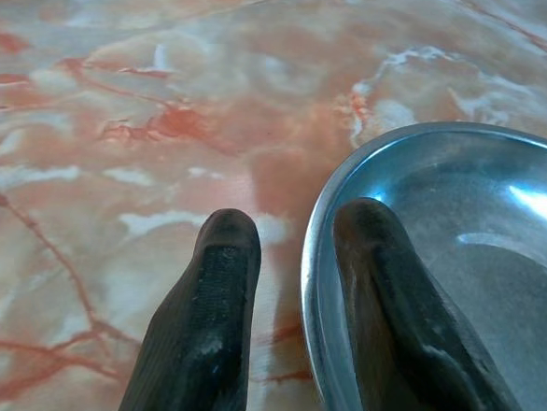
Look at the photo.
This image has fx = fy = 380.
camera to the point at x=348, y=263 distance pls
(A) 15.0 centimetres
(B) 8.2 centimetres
B
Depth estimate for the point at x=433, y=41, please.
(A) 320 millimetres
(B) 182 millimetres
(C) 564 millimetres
A
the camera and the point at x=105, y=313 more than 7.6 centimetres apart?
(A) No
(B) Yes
B
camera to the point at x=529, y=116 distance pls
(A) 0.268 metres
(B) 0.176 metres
A
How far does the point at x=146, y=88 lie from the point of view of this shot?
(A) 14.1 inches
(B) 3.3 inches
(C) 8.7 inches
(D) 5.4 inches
C
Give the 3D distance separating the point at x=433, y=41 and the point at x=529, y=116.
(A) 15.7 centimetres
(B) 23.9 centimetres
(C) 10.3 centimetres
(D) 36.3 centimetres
C
